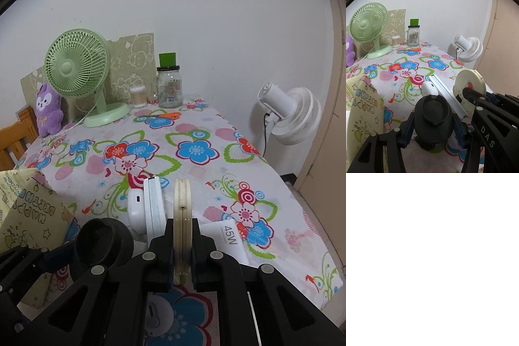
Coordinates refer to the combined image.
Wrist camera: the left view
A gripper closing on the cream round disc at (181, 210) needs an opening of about 10 mm.
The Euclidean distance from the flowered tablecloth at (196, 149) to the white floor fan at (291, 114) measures 505 mm.
